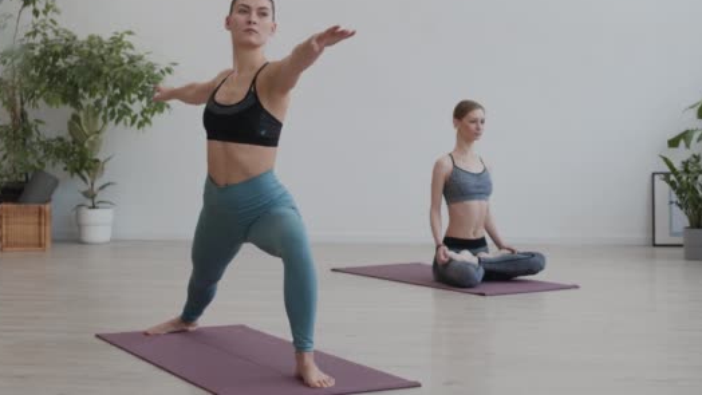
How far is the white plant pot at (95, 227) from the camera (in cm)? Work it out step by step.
Edge pixels: (95, 208), (95, 243)
Actual size: about 24.9 cm
Size in the image = 243 - 208 = 35 px
Focal length: about 1100 px
Depth = focal length * actual size / size in the image = 1100 * 24.9 / 35 = 782.6 cm
